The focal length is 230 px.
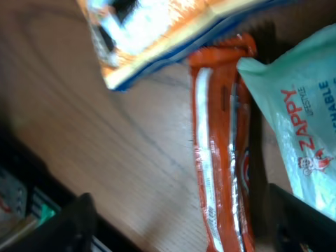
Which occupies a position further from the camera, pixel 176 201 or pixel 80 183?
pixel 80 183

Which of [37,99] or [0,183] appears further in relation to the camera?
[0,183]

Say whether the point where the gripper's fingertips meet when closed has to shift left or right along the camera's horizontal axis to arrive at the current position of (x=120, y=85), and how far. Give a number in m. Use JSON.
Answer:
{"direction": "left", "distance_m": 0.038}

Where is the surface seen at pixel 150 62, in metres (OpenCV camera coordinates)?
(-0.012, -0.042, 0.151)

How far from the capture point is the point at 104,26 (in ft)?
0.473

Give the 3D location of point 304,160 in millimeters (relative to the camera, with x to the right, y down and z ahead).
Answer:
(69, 18, 113)

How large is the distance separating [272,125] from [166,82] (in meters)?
0.084

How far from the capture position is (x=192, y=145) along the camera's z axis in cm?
17.9

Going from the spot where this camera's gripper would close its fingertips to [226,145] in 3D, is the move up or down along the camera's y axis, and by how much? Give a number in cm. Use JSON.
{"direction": "up", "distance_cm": 2.2}

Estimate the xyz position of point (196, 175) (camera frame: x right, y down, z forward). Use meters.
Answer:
(0.023, 0.041, 0.187)

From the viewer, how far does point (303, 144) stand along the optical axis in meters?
0.111

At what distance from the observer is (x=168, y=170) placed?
0.198 metres

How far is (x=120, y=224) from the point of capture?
254 mm

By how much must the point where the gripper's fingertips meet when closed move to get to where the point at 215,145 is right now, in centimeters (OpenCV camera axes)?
(2.8, -2.2, 4.7)

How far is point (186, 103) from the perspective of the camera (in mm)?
170

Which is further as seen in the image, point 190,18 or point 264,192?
point 264,192

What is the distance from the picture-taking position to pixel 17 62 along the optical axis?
244 millimetres

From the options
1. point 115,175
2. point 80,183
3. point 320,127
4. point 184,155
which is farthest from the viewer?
point 80,183

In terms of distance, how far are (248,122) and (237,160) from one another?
0.025 metres

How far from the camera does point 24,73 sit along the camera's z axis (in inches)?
9.62

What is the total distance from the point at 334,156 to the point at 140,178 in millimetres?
156

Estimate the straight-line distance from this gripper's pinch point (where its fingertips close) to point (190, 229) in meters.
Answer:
0.130

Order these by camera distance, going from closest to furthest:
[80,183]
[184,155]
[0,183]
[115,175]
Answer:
[184,155] < [115,175] < [80,183] < [0,183]

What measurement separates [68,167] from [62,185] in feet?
0.112

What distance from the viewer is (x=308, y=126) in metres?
0.108

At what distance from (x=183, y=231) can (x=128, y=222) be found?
0.066 meters

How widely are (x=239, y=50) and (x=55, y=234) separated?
125 mm
